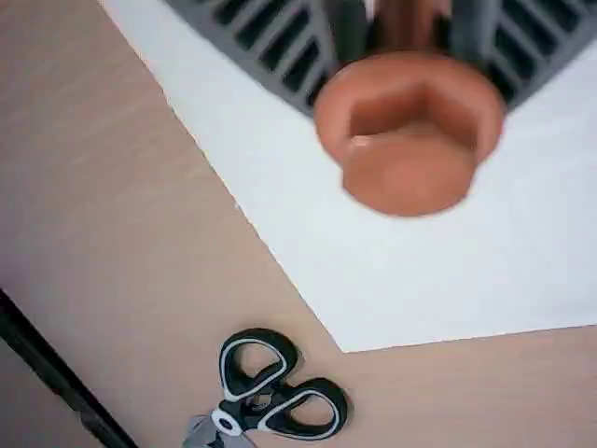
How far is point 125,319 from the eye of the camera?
24.5 centimetres

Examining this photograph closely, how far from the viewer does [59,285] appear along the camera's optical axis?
0.24 metres

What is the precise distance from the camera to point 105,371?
0.24 metres

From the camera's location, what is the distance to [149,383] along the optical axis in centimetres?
24.3

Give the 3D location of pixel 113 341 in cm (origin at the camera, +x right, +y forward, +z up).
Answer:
(-9.9, 24.2, -7.0)

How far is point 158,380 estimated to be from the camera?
0.24 meters

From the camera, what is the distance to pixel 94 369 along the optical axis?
0.773ft

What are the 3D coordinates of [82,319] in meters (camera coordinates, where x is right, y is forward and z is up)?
(-0.116, 0.241, -0.057)

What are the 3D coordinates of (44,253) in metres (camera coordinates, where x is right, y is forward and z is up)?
(-0.138, 0.242, -0.020)

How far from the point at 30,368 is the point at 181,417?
3.32 inches

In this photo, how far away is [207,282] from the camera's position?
9.38 inches

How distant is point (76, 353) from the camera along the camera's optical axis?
0.24 meters

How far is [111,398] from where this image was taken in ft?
0.77
